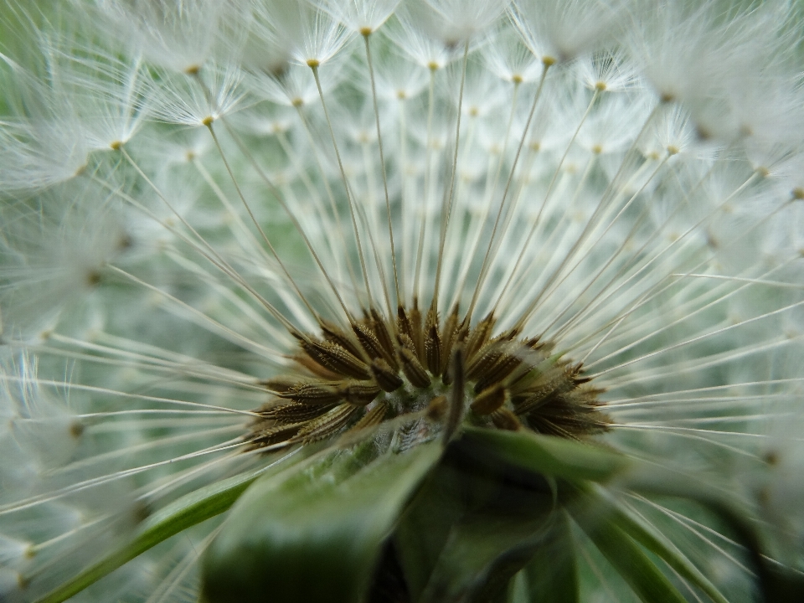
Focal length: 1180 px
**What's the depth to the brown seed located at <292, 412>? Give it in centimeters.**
Estimated at 4.9 cm.

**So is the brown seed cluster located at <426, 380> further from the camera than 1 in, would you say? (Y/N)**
Y.

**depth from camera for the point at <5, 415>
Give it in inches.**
2.0 in.

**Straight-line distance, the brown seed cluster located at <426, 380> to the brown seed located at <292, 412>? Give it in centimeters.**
Looks like 0.6 cm.

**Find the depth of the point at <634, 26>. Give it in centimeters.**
Depth: 4.9 cm.

